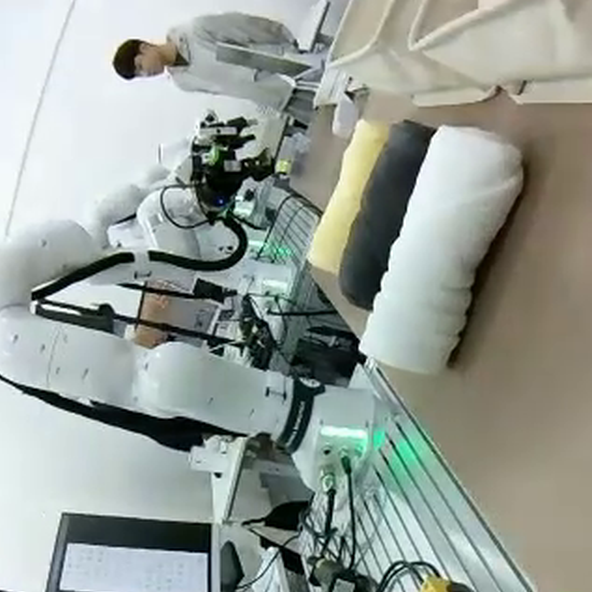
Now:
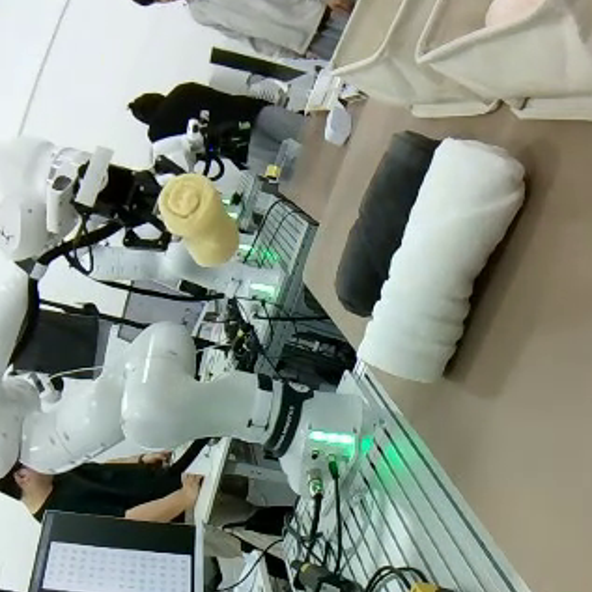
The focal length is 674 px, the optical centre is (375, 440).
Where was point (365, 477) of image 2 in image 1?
[377, 471]
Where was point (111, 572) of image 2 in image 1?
[127, 572]
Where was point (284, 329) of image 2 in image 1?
[298, 324]
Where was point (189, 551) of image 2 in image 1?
[206, 549]
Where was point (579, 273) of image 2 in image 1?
[579, 258]
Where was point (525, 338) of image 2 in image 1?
[527, 327]
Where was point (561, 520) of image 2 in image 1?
[565, 512]
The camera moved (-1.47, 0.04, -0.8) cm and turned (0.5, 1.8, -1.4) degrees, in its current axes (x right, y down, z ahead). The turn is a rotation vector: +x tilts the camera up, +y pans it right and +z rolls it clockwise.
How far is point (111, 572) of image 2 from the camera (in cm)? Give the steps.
Same point in image 1: (127, 572)
Lens distortion: too large to triangulate
Depth by eye ≈ 135.3 cm
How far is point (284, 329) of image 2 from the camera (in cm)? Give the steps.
Same point in image 1: (298, 324)
Lens distortion: small
With the camera's turn undone = (298, 324) rotated by (-0.5, -1.8, 1.4) degrees = (279, 327)
Disparity in x = 279 - 284 = -5 px, too small to triangulate
Depth by eye ≈ 224.0 cm
